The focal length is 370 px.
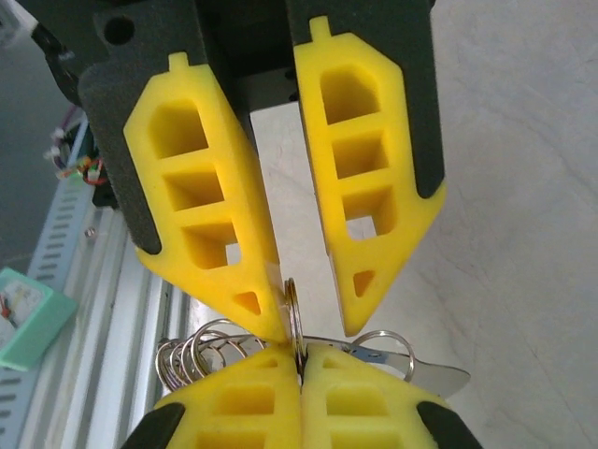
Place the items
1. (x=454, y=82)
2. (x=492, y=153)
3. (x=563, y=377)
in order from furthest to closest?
1. (x=454, y=82)
2. (x=492, y=153)
3. (x=563, y=377)

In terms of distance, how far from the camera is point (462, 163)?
35.4 cm

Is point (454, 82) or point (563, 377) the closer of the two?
point (563, 377)

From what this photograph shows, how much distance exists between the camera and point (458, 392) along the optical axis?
250 millimetres

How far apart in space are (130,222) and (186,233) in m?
0.01

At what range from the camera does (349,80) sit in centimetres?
7.4

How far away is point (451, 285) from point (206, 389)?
0.862ft

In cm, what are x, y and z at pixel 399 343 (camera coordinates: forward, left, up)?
(26.9, -7.7, -8.7)

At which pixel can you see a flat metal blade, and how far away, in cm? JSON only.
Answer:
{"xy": [443, 374], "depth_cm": 25.1}

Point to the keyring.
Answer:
(295, 313)

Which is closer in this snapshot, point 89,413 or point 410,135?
point 410,135

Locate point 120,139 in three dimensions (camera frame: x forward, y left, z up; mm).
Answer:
(73, 35, 17)

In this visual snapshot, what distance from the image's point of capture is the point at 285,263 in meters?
0.31

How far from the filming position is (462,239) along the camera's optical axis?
311 millimetres

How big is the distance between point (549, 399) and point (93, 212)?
408 mm

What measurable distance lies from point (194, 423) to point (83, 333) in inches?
11.35

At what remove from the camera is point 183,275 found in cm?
7.9

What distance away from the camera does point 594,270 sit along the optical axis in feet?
0.94

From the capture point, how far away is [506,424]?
0.24 meters
